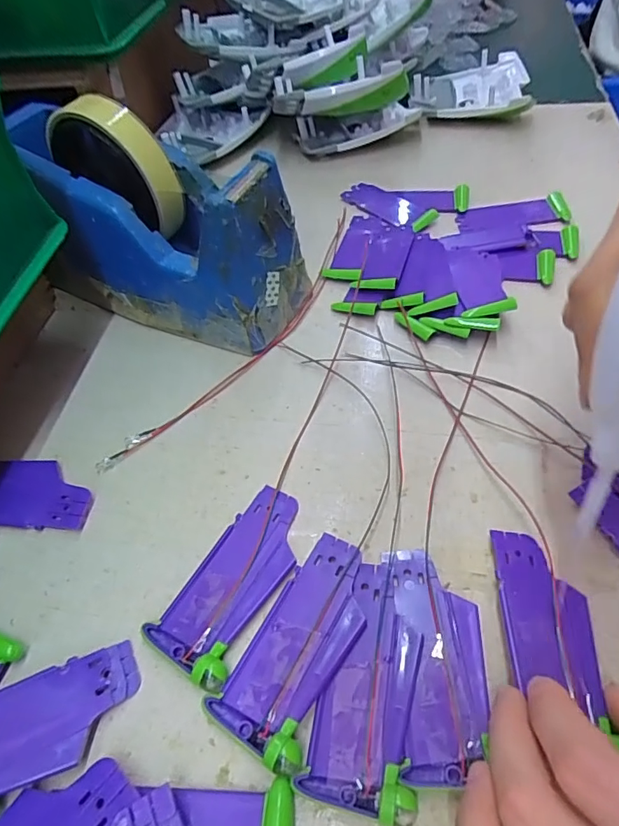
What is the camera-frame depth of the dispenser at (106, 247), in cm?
29.4
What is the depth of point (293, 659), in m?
0.199
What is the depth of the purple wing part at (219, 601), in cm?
22.2
